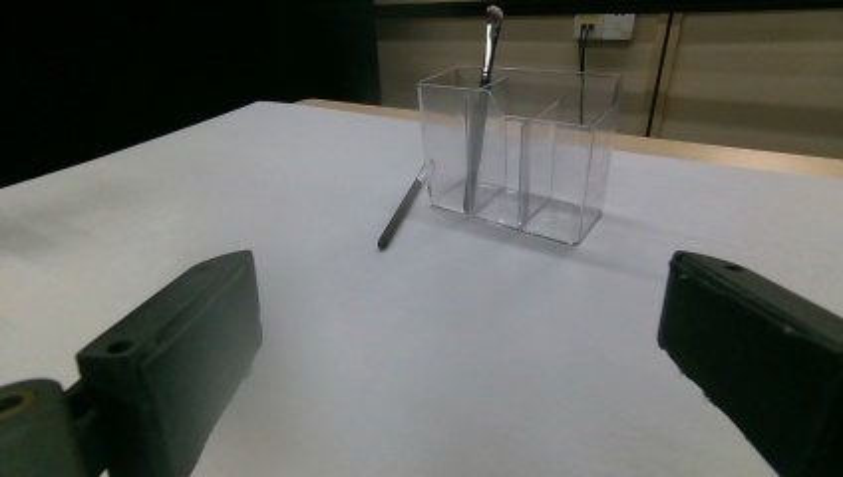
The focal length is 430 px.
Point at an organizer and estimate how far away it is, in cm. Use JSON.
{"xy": [515, 134], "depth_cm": 27.9}
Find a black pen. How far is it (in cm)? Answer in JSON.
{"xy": [394, 223], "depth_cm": 33.6}
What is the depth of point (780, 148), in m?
1.233
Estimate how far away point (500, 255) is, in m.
0.296
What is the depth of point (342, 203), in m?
0.381
